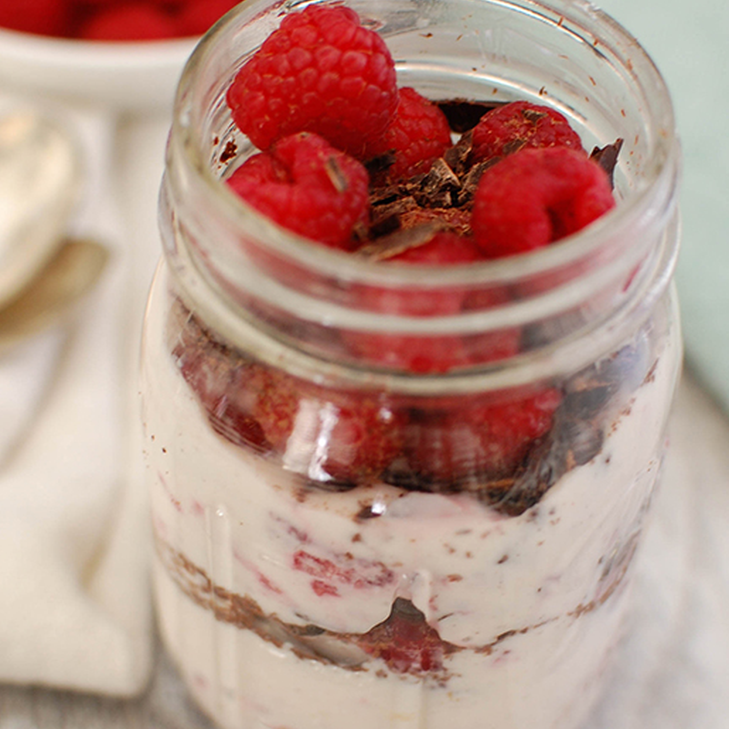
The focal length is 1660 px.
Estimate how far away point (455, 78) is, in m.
0.276
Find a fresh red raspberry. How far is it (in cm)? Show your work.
Position in the image: (317, 82)
Edge pixels: (227, 95), (394, 71)
Size in pixels = sqrt((394 - 227)^2 + (95 - 71)^2) = 169 px
Actual size: about 2.4 cm
Distance from the camera = focal length * actual size / size in pixels = 1660 * 2.4 / 169 = 23.6 cm
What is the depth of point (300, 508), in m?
0.234
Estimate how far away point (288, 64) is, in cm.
23.5
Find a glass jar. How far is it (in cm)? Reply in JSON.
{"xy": [384, 469], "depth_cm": 22.8}
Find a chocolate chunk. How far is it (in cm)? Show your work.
Position in the image: (466, 112)
Edge pixels: (445, 115), (506, 101)
Size in pixels = sqrt((506 - 445)^2 + (115 - 101)^2) = 63 px
Actual size: about 1.0 cm
Distance from the camera = focal length * actual size / size in pixels = 1660 * 1.0 / 63 = 26.3 cm
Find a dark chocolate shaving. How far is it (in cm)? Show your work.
Position in the image: (399, 241)
Edge pixels: (360, 254), (440, 227)
Size in pixels = sqrt((440 - 360)^2 + (254 - 227)^2) = 84 px
Actual size: about 1.2 cm
Distance from the camera = focal length * actual size / size in pixels = 1660 * 1.2 / 84 = 23.7 cm
